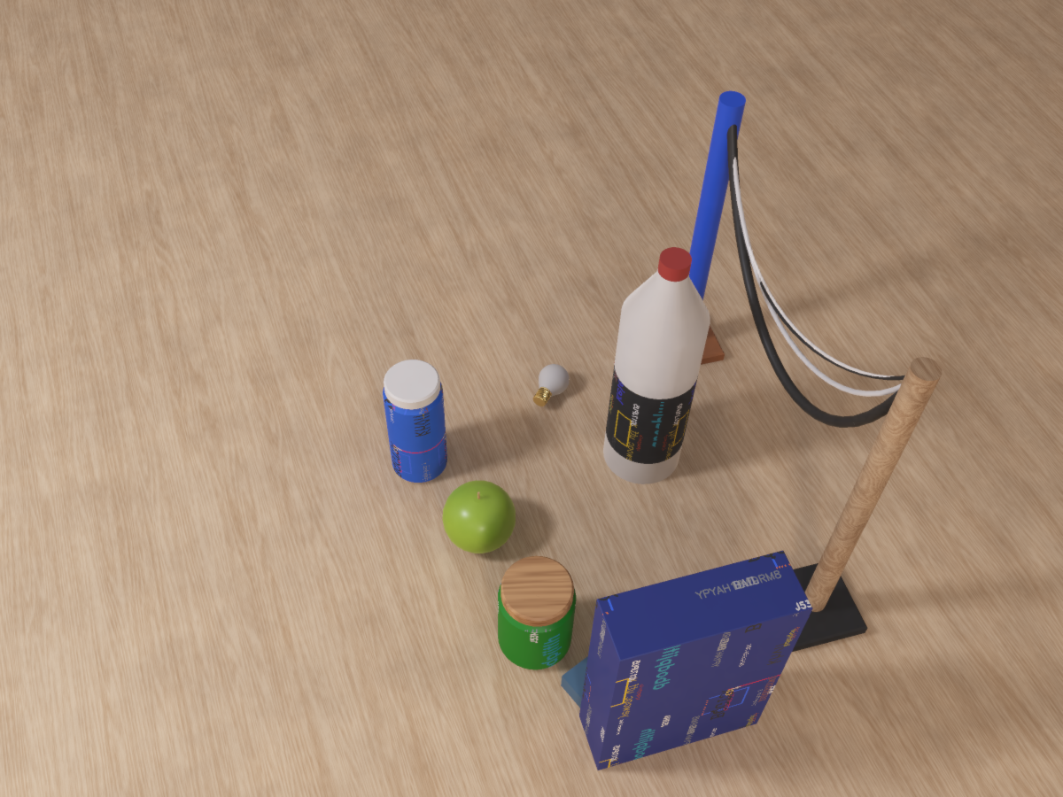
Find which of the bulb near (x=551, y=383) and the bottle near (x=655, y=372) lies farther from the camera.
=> The bulb.
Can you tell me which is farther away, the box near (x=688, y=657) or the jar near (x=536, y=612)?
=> The jar.
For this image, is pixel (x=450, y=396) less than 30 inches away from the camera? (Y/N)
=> N.
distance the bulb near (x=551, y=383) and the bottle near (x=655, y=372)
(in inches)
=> About 8.9 inches.
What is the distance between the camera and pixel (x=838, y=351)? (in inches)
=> About 53.3 inches.
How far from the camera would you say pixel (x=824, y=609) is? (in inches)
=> About 43.8 inches.
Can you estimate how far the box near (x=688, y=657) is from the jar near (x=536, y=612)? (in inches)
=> About 7.2 inches.
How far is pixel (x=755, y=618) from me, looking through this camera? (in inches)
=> About 33.7 inches.
